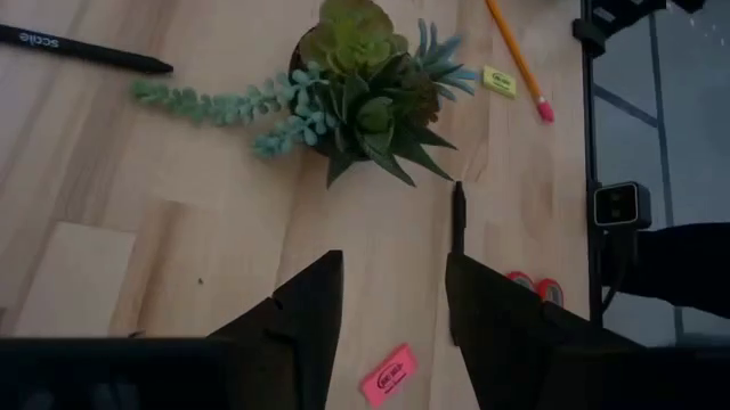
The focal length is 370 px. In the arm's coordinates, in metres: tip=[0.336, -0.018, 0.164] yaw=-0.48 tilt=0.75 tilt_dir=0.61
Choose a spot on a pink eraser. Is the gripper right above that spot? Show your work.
Pink eraser: pixel (388, 372)
Spot straight below the gripper: (285, 302)
Offset right in the picture ≈ 0.082 m
Offset up in the picture ≈ -0.052 m
Picture right, in the arm's axes = (cos(yaw), sin(yaw)) = (cos(-0.48), sin(-0.48)) = (0.887, -0.462)
Picture up, in the arm's axes = (-sin(yaw), cos(yaw)) = (0.462, 0.887)
Move = offset right × picture right + offset up × picture up = 0.082 × (0.887, -0.462) + (-0.052) × (0.462, 0.887) = (0.049, -0.084) m
Goal = tip + move = (0.336, -0.018) + (0.049, -0.084) = (0.385, -0.102) m
Length of the move = √(0.049² + (-0.084)²) = 0.097 m
Lined up (within 0.02 m)? 0.097 ≥ 0.02, so no
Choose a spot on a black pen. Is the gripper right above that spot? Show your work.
Black pen: pixel (457, 216)
Spot straight below the gripper: (285, 302)
Offset right in the picture ≈ 0.152 m
Offset up in the picture ≈ 0.078 m
Picture right, in the arm's axes = (cos(yaw), sin(yaw)) = (cos(-0.48), sin(-0.48)) = (0.887, -0.462)
Picture up, in the arm's axes = (-sin(yaw), cos(yaw)) = (0.462, 0.887)
Move = offset right × picture right + offset up × picture up = 0.152 × (0.887, -0.462) + 0.078 × (0.462, 0.887) = (0.171, -0.001) m
Goal = tip + move = (0.336, -0.018) + (0.171, -0.001) = (0.507, -0.019) m
Length of the move = √(0.171² + (-0.001)²) = 0.171 m
Lined up (within 0.02 m)? 0.171 ≥ 0.02, so no
